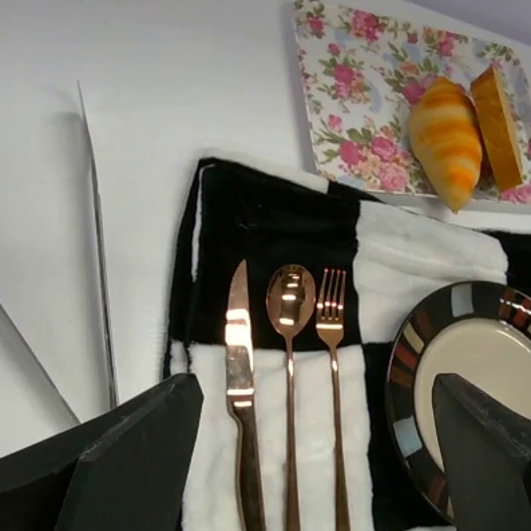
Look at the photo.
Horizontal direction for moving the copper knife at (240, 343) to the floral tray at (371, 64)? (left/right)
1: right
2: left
1
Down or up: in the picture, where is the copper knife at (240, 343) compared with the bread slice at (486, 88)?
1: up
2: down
2
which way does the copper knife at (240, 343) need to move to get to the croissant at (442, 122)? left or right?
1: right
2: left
1
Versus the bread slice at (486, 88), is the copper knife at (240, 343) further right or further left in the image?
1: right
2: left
2
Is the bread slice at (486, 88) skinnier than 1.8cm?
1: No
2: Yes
1
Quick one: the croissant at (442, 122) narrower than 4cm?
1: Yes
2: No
2
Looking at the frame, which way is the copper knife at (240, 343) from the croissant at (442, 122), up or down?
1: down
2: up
1
